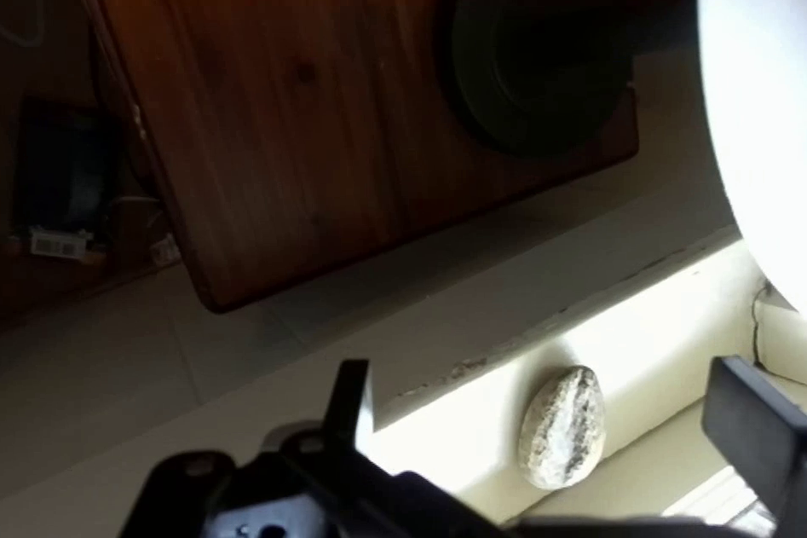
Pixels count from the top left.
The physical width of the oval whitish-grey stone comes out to 0.04 m.
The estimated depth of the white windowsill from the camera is 0.28 m.
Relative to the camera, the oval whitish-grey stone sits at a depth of 0.27 m.
